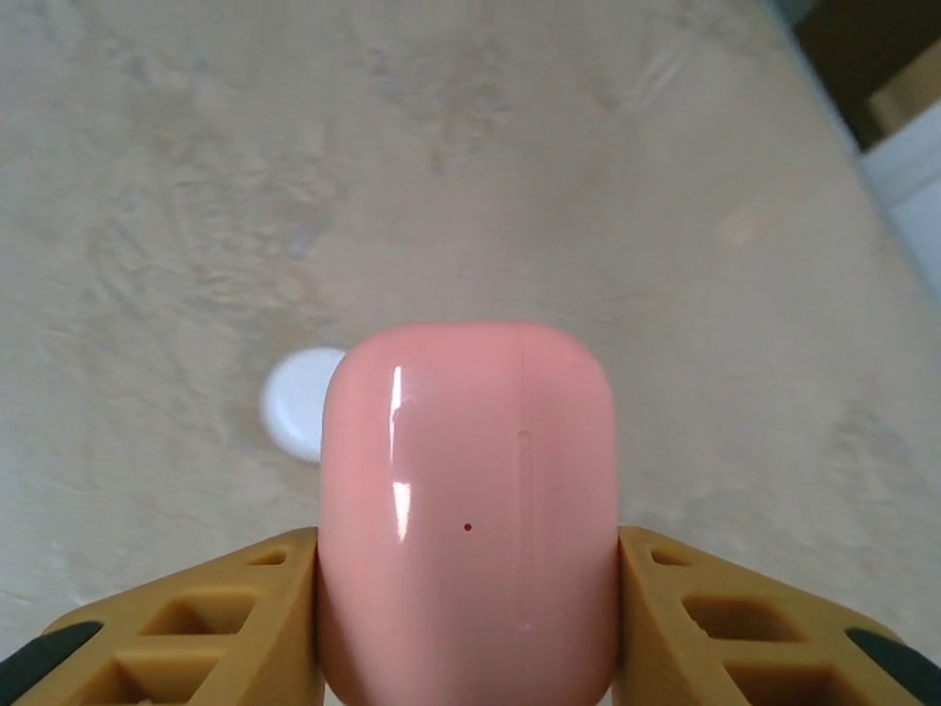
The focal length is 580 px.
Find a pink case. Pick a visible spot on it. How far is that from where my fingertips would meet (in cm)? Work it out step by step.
Where the fingertips would meet: pixel (471, 558), depth ≈ 9.4 cm
Pink case: pixel (468, 537), depth ≈ 7.8 cm
Ahead = object depth - fingertip depth = 7.8 - 9.4 = -1.6 cm
Right of the fingertips ≈ -0.1 cm
Down from the fingertips ≈ -0.9 cm
Distance = √(ahead² + right² + down²) = √((-1.6)² + (-0.1)² + (-0.9)²) = 1.8 cm
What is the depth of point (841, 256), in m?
0.450
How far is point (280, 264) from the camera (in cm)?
27.9
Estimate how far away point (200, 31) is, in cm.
32.3
